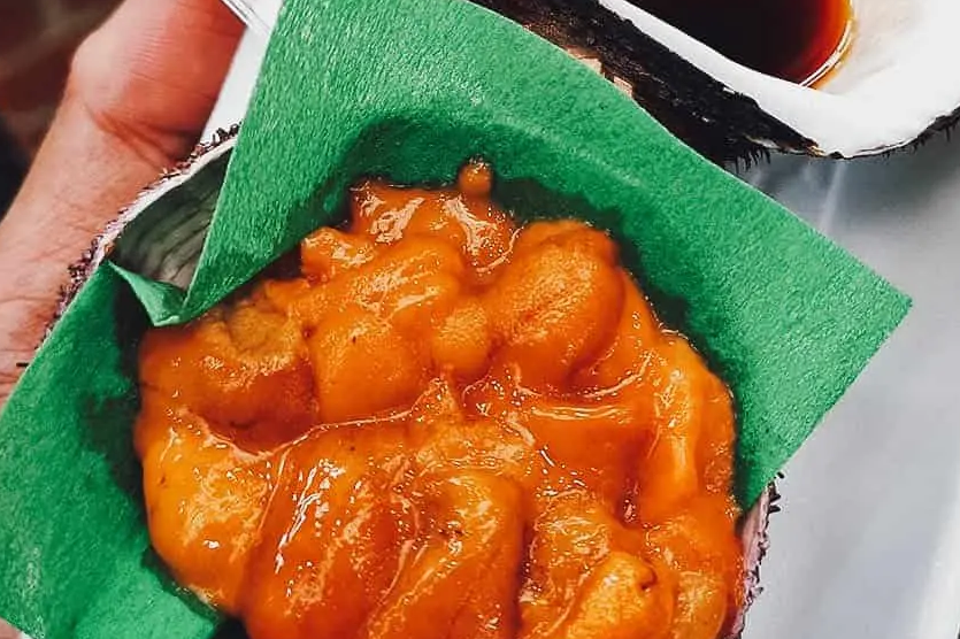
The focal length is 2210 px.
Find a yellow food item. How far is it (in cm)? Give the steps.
Position in the image: (451, 474)
Opposite edges: (153, 330), (721, 633)
Size in pixels = sqrt((721 - 153)^2 + (633 - 330)^2) = 644 px
Physical size: about 6.2 cm
Depth = focal length * physical size / size in pixels = 2210 * 6.2 / 644 = 21.3 cm
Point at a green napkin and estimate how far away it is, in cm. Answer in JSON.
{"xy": [292, 185], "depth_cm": 22.1}
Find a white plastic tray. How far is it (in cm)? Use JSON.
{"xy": [837, 546], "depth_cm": 25.7}
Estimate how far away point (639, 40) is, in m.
0.249
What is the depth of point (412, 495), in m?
0.210
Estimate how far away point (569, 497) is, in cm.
21.3
